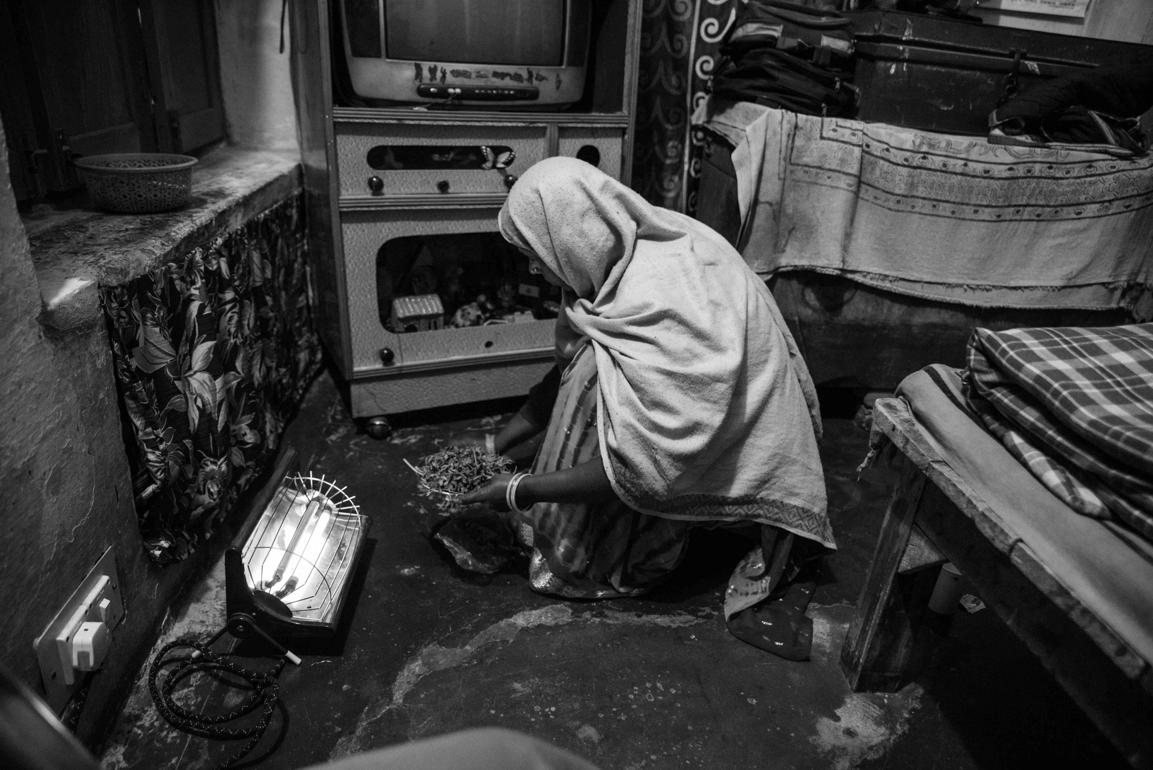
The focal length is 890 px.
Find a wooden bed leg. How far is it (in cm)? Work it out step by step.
Position in the image: (889, 599)
Edge pixels: (873, 688), (912, 465)
Size in pixels = sqrt((912 - 873)^2 + (688 - 465)^2) = 226 px
Real size: about 35.6 cm
Depth = focal length * real size / size in pixels = 890 * 35.6 / 226 = 140.2 cm
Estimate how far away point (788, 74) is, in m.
2.11
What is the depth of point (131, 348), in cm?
130.9
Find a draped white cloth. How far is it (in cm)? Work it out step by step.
Position in the image: (676, 355)
Edge pixels: (551, 158), (828, 545)
Size in pixels = sqrt((828 - 551)^2 + (545 - 158)^2) = 476 px
Real size: about 83.4 cm
Depth = focal length * real size / size in pixels = 890 * 83.4 / 476 = 155.9 cm
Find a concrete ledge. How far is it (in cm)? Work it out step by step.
Position in the image: (147, 235)
Edge pixels: (39, 281), (297, 161)
Size in pixels = sqrt((297 - 39)^2 + (281 - 161)^2) = 285 px
Real size: about 46.7 cm
Depth = focal length * real size / size in pixels = 890 * 46.7 / 285 = 145.8 cm
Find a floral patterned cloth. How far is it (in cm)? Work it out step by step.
Position in the image: (212, 371)
Edge pixels: (153, 558), (264, 212)
Size in pixels = sqrt((264 - 153)^2 + (558 - 212)^2) = 363 px
Real size: about 62.2 cm
Depth = focal length * real size / size in pixels = 890 * 62.2 / 363 = 152.5 cm
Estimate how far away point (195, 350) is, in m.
1.49
